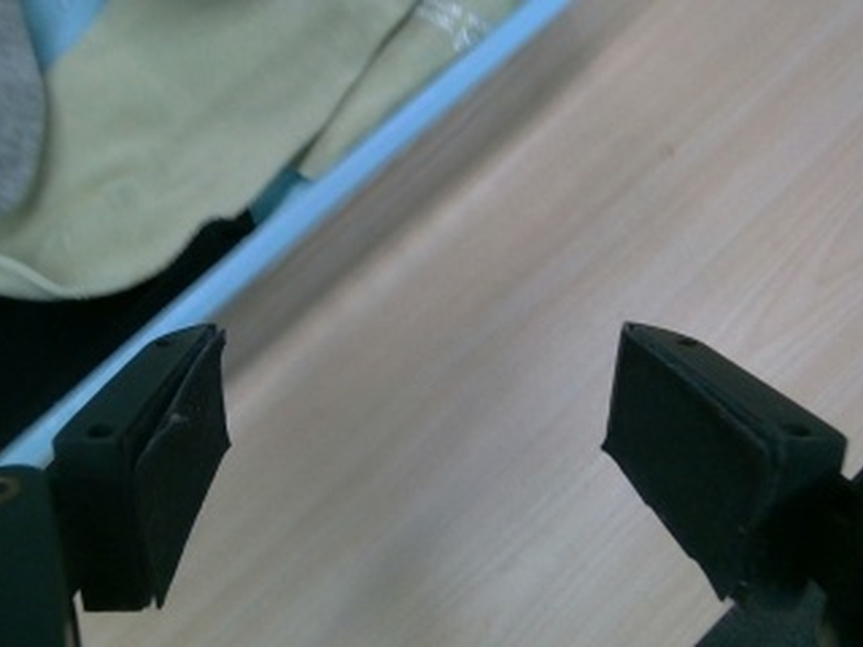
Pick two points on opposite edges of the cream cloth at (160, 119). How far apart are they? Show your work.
Physical size ~ 7.2 cm
Edges: (76, 45), (250, 198)
Size in pixels = sqrt((250 - 76)**2 + (198 - 45)**2) = 232 px
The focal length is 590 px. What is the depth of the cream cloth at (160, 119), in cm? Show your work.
Distance = focal length * physical size / size in pixels = 590 * 7.2 / 232 = 18.3 cm
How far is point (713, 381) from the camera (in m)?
0.077
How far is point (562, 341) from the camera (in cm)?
21.4
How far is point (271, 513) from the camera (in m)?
0.200
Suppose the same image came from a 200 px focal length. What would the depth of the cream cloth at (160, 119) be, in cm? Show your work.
Distance = focal length * physical size / size in pixels = 200 * 7.2 / 232 = 6.2 cm
